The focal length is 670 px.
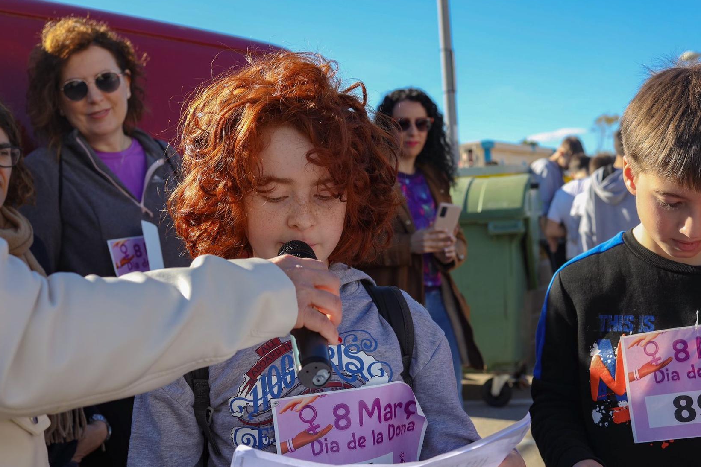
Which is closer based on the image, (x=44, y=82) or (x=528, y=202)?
(x=44, y=82)

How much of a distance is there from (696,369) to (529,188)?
4105 mm

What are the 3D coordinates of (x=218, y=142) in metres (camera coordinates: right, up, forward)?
(-0.29, 0.20, 1.48)

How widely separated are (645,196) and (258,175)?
94cm

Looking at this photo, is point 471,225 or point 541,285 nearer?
point 471,225

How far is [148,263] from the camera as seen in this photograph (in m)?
2.44

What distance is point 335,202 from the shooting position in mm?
1485

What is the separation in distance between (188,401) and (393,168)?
29.6 inches

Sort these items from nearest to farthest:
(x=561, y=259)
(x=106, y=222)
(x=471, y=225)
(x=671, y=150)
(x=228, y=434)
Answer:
(x=228, y=434)
(x=671, y=150)
(x=106, y=222)
(x=471, y=225)
(x=561, y=259)

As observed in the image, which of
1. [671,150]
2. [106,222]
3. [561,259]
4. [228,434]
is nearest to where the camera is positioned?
[228,434]

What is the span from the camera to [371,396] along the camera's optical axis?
1.35m

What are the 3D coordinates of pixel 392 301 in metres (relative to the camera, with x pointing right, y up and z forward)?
(0.09, -0.15, 1.51)

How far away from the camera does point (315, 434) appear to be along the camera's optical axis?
4.30 feet

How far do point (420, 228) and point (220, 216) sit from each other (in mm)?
2150

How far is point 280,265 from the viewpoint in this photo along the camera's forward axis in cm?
107

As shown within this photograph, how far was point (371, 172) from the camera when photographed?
1625mm

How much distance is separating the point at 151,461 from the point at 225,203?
0.55m

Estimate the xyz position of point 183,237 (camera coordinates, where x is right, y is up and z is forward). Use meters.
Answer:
(-0.40, -0.01, 1.63)

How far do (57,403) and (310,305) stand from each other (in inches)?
14.6

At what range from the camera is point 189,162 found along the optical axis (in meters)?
1.63

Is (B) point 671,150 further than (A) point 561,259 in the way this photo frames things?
No

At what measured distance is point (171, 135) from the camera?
119 inches

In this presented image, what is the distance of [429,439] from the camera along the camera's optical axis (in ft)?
4.74
